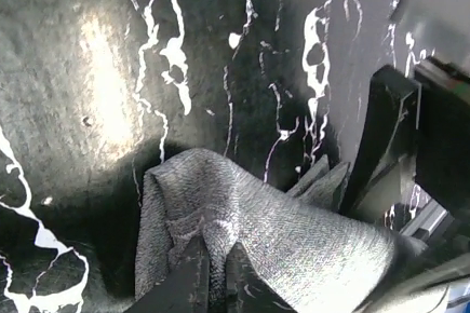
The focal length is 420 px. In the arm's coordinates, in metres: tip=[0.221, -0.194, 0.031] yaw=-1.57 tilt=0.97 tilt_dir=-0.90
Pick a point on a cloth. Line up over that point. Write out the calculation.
Cloth: pixel (323, 259)
Spot straight below the gripper: (174, 231)
Offset right in the picture: about 0.049 m
Offset up in the picture: about -0.017 m
Picture right, in the arm's axes = (cos(yaw), sin(yaw)) = (cos(-1.57), sin(-1.57)) = (0.001, -1.000)
Picture up, in the arm's axes = (-sin(yaw), cos(yaw)) = (1.000, 0.001)
Move = offset right * picture right + offset up * picture up = 0.049 * (0.001, -1.000) + (-0.017) * (1.000, 0.001) = (-0.017, -0.049) m
Target = tip + move = (0.221, -0.194) + (-0.017, -0.049) = (0.204, -0.243) m
Length of the move = sqrt((-0.017)^2 + (-0.049)^2) = 0.052 m
Lined up to begin with (within 0.02 m)? 0.052 >= 0.02, so no
